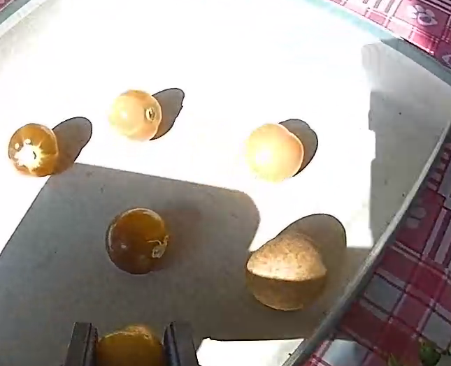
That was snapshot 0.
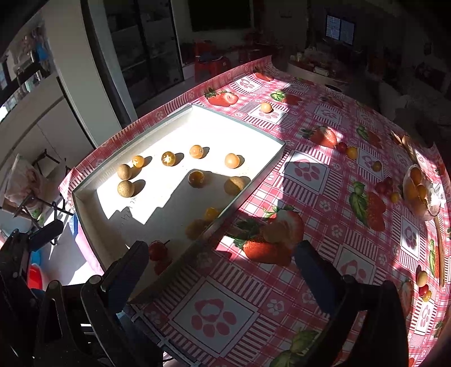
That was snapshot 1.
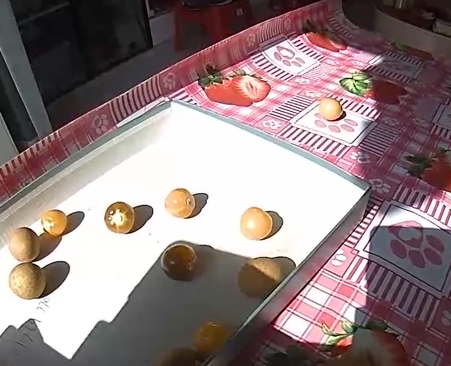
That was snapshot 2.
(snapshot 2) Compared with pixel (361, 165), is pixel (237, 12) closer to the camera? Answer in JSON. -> {"answer": false}
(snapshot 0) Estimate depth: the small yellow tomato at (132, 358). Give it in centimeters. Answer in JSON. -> {"answer_cm": 10.5}
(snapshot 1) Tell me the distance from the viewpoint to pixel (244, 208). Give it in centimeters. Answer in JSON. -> {"answer_cm": 21.9}
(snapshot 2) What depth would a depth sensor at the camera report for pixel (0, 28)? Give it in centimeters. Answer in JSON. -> {"answer_cm": 107.1}
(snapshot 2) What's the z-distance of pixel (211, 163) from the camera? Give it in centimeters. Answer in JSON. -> {"answer_cm": 32.4}
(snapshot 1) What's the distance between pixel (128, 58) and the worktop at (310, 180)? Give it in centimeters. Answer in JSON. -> {"answer_cm": 187.5}
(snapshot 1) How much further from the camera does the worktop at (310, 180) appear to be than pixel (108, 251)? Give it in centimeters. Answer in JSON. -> {"answer_cm": 5.1}
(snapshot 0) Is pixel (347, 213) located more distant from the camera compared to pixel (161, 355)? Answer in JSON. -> {"answer": true}
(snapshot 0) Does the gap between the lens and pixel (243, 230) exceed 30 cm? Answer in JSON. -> {"answer": false}
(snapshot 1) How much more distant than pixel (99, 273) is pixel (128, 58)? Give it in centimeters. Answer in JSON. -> {"answer_cm": 96.1}
